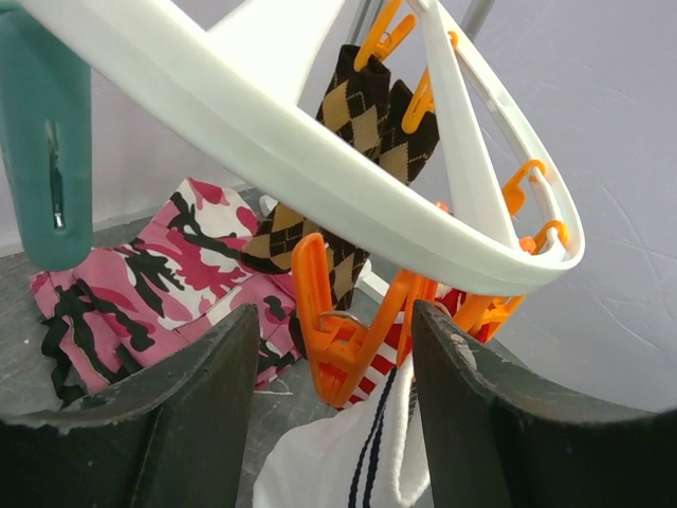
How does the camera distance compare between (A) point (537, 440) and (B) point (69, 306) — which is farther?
(B) point (69, 306)

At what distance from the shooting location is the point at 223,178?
0.772 meters

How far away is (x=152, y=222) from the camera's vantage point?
0.603m

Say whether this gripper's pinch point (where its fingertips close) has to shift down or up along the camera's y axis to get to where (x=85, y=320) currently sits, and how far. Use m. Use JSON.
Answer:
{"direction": "down", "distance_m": 0.051}

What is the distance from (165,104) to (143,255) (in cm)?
52.9

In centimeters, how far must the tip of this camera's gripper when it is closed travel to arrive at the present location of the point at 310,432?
19.9

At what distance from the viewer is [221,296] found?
55.7 cm

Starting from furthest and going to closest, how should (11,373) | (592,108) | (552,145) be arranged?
(552,145) → (592,108) → (11,373)

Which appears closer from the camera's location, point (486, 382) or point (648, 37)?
point (486, 382)

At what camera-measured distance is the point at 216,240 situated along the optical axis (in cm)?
62.3

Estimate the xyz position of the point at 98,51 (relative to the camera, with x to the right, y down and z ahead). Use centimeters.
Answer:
(-4.0, -3.4, 7.5)

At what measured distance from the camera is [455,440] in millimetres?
92

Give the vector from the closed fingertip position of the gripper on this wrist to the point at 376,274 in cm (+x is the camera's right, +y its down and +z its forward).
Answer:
(6.3, 1.5, 60.0)

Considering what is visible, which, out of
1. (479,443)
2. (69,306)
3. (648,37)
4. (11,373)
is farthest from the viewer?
(648,37)

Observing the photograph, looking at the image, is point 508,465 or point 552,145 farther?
point 552,145

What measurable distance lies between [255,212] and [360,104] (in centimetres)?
41.3

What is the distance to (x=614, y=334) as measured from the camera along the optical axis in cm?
65.3

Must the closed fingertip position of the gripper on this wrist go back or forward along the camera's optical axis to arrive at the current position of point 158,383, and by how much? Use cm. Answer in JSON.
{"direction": "back", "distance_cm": 6.6}

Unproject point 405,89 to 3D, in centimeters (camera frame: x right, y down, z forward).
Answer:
(5.3, -13.0, 36.0)

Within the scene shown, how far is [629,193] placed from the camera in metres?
0.587

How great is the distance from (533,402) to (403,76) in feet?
2.440

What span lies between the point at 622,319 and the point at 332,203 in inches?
27.18

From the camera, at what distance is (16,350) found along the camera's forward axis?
460 millimetres

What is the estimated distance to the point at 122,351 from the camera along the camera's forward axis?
0.464 m

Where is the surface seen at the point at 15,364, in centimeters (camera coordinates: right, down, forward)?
(-32.0, 11.0, 44.9)

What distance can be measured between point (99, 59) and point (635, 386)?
0.782m

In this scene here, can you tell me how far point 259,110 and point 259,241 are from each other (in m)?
0.443
